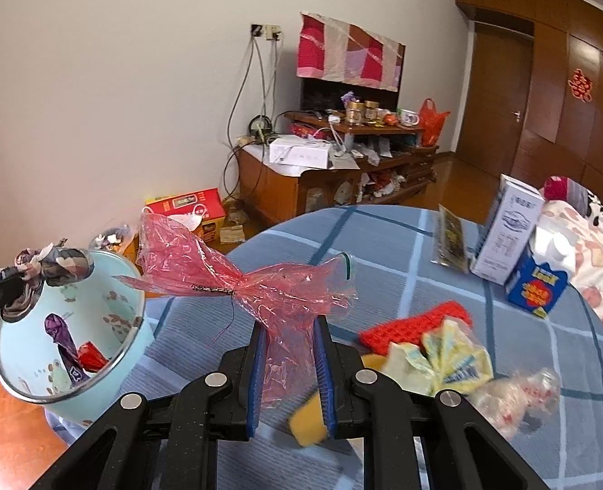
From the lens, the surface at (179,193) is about 132 cm away.
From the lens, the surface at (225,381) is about 7 cm away.
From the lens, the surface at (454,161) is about 325 cm away.
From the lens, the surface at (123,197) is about 112 cm away.
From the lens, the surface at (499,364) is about 20 cm away.
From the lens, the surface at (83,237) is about 104 cm away.
